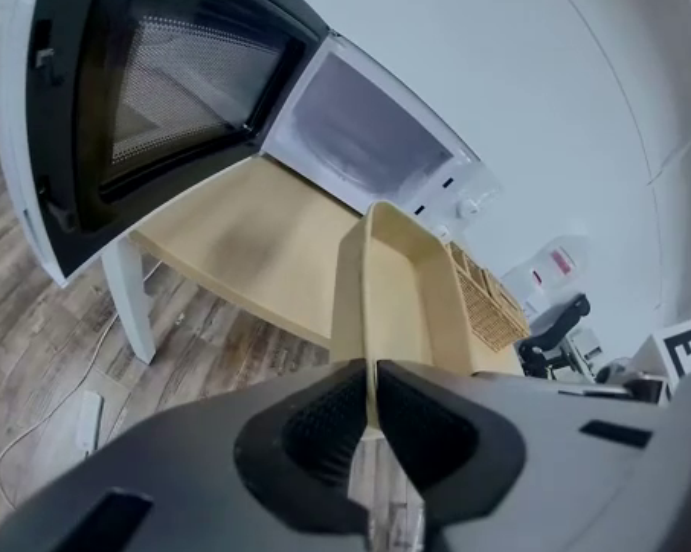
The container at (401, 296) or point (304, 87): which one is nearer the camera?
The container at (401, 296)
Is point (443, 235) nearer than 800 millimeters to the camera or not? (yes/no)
Yes
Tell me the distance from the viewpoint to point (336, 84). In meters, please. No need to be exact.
Approximately 0.32 meters
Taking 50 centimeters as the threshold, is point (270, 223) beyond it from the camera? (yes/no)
No
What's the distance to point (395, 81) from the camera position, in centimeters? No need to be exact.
Approximately 30 centimeters
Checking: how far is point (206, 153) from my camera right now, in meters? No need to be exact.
Approximately 0.26 meters
